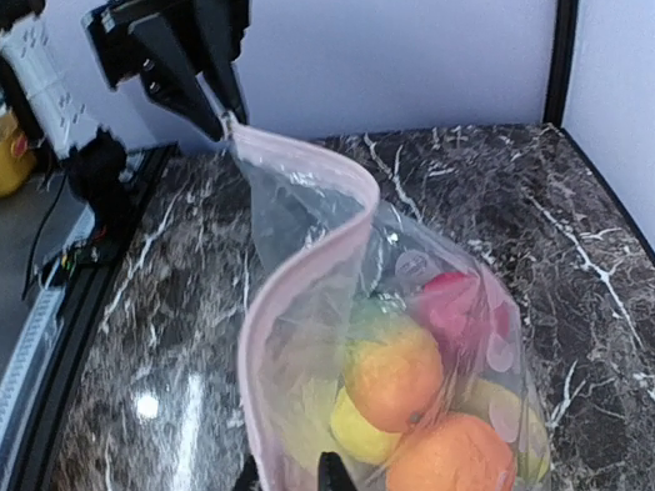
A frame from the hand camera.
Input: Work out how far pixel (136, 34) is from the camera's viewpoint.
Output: Maybe 19.3 centimeters.
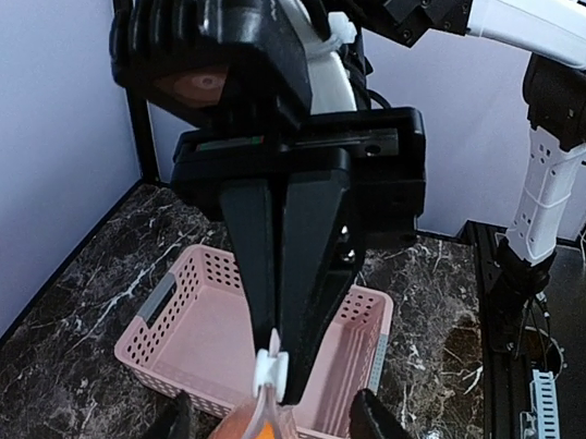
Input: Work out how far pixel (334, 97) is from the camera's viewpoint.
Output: Maybe 13.1 centimeters.
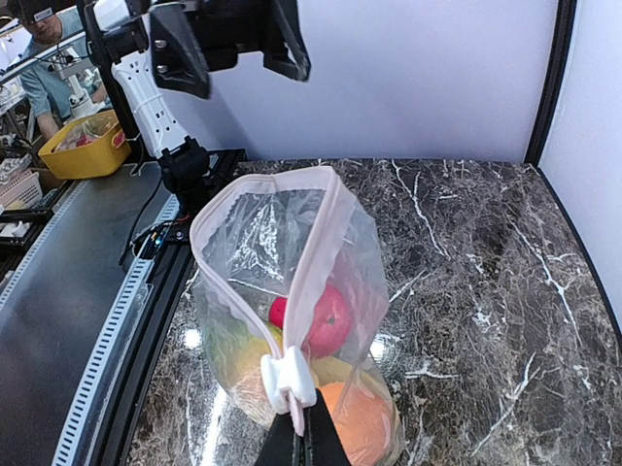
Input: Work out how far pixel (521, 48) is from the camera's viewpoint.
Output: Maybe 51.3 centimeters.
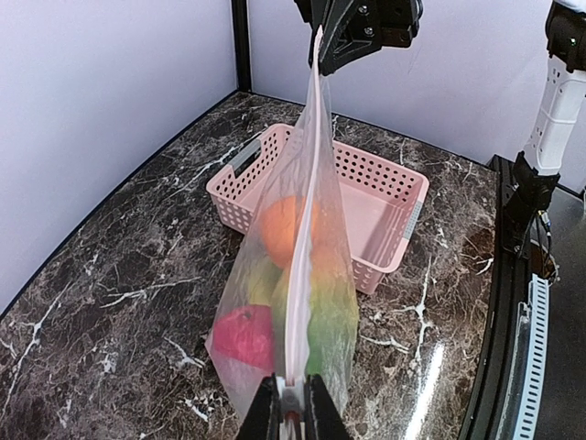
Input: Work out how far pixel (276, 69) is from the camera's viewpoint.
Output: Maybe 80.2 centimeters.
